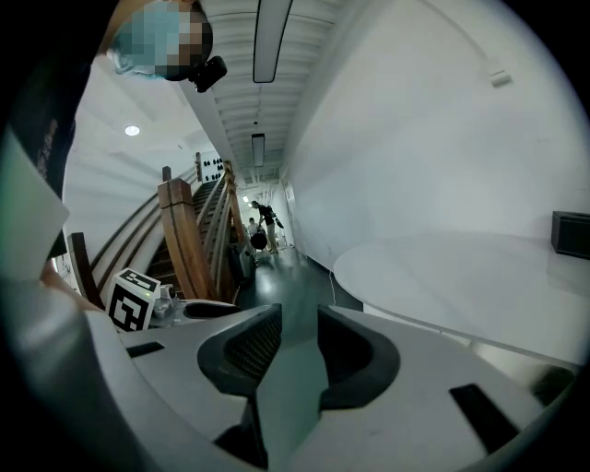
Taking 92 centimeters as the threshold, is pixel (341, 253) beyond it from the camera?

Yep.

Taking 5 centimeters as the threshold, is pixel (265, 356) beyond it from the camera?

Yep.

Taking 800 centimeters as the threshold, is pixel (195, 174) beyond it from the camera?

Nope.

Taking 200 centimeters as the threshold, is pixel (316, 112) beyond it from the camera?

Nope.

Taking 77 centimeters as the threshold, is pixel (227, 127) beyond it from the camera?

Yep.

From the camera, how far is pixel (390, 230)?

825 millimeters from the camera.

